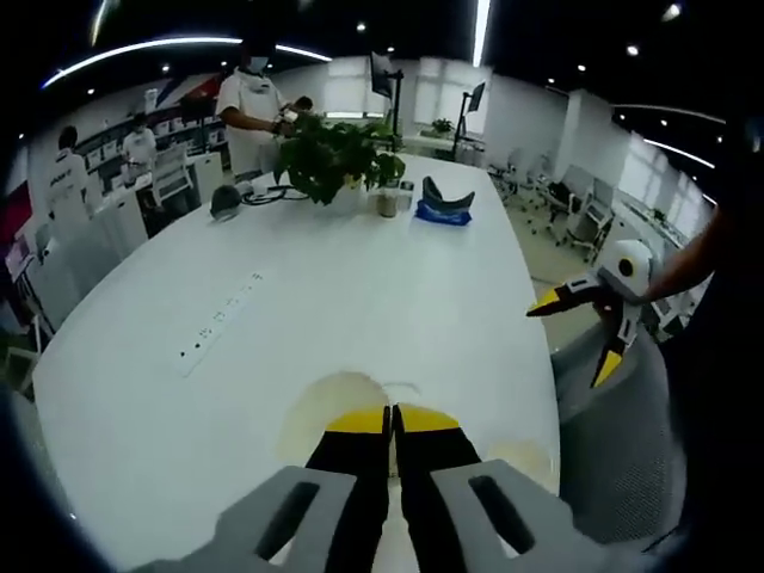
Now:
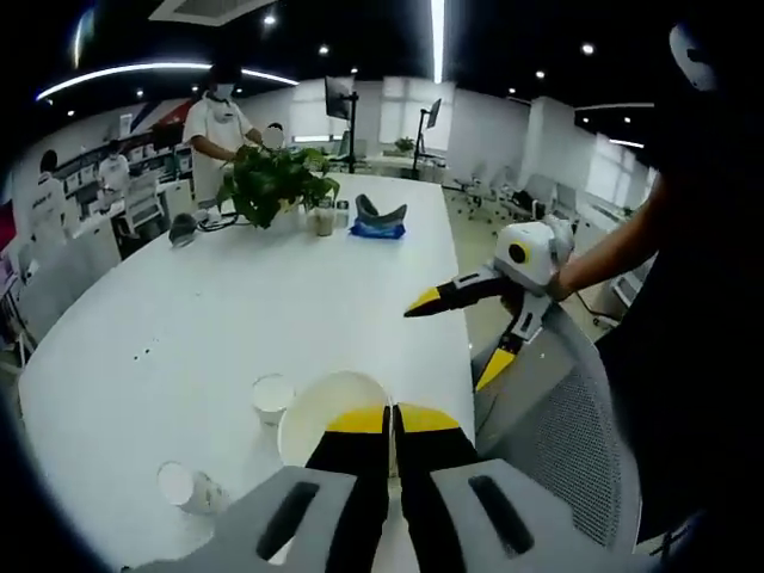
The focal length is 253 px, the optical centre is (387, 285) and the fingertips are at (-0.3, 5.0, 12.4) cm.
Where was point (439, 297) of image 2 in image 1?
[559, 300]
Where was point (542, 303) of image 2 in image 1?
[636, 312]
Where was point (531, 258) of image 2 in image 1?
[636, 273]
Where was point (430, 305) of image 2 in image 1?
[550, 306]
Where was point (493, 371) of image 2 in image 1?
[606, 371]
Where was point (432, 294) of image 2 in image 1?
[552, 295]
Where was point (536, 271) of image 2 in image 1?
[638, 284]
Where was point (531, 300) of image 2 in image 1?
[628, 308]
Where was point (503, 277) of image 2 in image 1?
[605, 285]
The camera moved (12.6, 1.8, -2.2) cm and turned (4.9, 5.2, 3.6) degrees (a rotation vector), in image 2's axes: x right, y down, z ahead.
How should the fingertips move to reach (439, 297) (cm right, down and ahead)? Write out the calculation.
Same point in image 1: (559, 300)
Lens distortion: too large to triangulate
Depth ≈ 28.9 cm
Right of the camera ≈ 6.1 cm
Down from the camera ≈ 1.4 cm
Offset = (right, down, depth) − fingertips = (6.1, 1.4, 28.9) − (-0.3, 5.0, 12.4) = (6.4, -3.6, 16.5) cm
Between the fingers? no
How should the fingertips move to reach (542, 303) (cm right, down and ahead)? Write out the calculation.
Same point in image 1: (636, 312)
Lens distortion: too large to triangulate
Depth ≈ 23.9 cm
Right of the camera ≈ 17.0 cm
Down from the camera ≈ 2.0 cm
Offset = (right, down, depth) − fingertips = (17.0, 2.0, 23.9) − (-0.3, 5.0, 12.4) = (17.3, -3.0, 11.5) cm
Between the fingers? no
